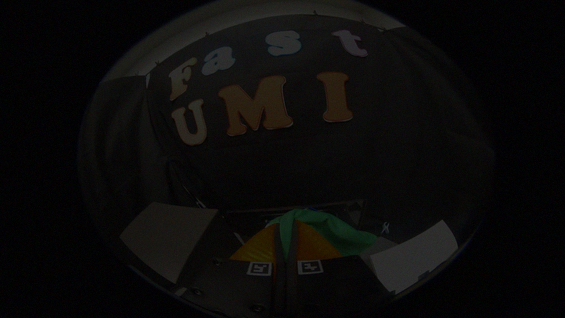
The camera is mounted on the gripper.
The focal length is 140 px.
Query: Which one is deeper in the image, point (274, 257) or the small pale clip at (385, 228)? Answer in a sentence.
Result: Given the small pale clip at (385, 228) and point (274, 257), the farther one from the lens is the small pale clip at (385, 228).
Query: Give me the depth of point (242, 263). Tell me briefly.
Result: Looking through the camera, point (242, 263) is about 6.5 centimeters away.
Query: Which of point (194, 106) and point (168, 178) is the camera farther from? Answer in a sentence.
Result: Measured from the camera, the farther of point (194, 106) and point (168, 178) is point (168, 178).
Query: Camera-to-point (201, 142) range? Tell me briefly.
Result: The camera sees point (201, 142) at a depth of 85.6 centimeters.
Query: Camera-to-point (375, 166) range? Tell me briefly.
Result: The camera is separated from point (375, 166) by 77.9 centimeters.
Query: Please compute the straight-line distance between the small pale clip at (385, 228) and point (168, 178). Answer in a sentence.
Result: Taking depth into account, the small pale clip at (385, 228) and point (168, 178) are 183.5 centimeters apart.
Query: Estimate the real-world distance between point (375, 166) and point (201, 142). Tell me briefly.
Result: The distance from point (375, 166) to point (201, 142) is 115.1 centimeters.
